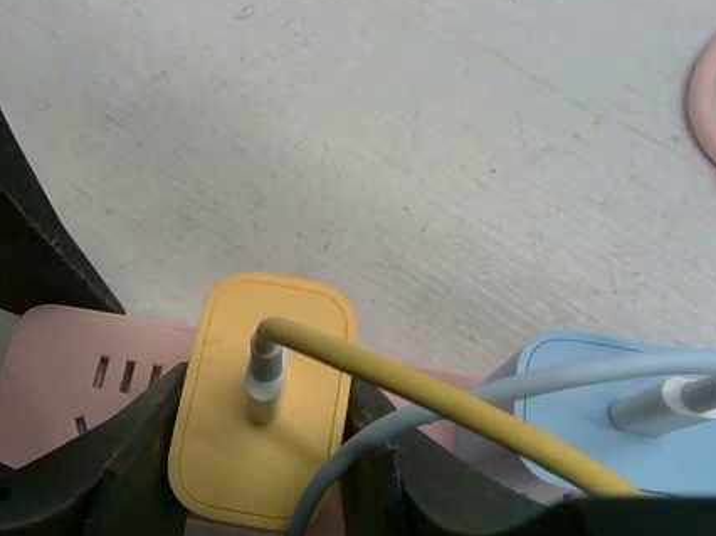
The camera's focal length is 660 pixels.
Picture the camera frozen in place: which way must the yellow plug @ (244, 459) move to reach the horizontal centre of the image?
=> right
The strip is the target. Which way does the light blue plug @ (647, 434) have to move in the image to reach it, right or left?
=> left
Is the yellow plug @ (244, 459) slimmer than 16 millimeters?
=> no
